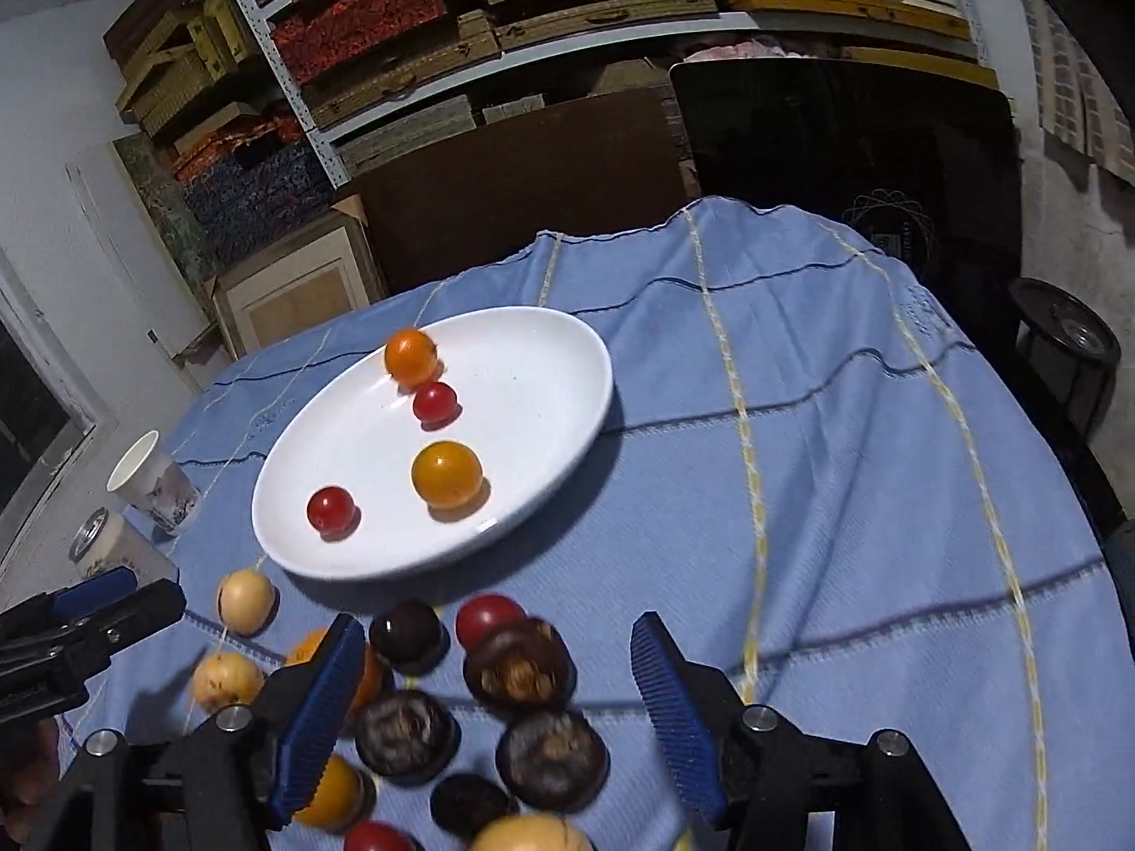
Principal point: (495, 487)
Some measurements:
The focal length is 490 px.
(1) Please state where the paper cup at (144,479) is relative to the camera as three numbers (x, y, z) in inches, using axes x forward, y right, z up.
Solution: (13.7, -12.3, 0.6)
